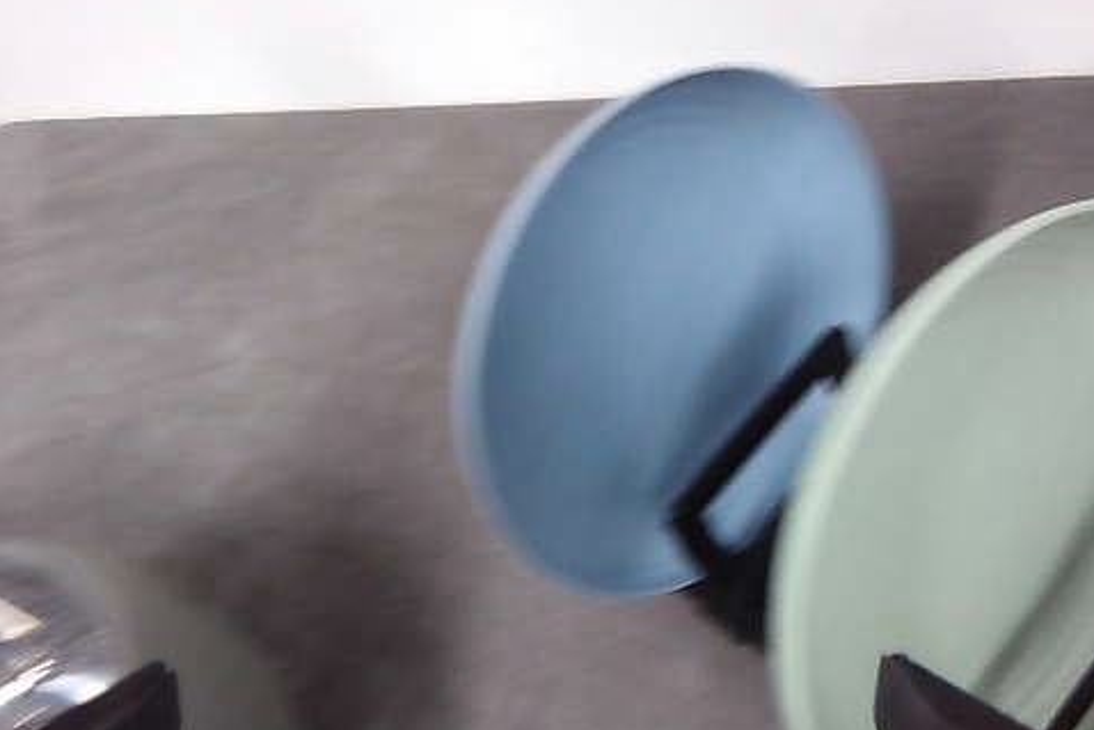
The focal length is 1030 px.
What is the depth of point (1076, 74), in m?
0.53
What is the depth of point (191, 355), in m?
0.66
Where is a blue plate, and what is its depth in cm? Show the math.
Position in the image: (703, 225)
Edge pixels: (505, 531), (811, 92)
Apparent span = sqrt((811 - 505)^2 + (531 - 92)^2) = 535 px
Real span ≈ 19.4 cm
Depth = focal length * real span / apparent span = 1030 * 19.4 / 535 = 37.3 cm
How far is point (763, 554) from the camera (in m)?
0.43
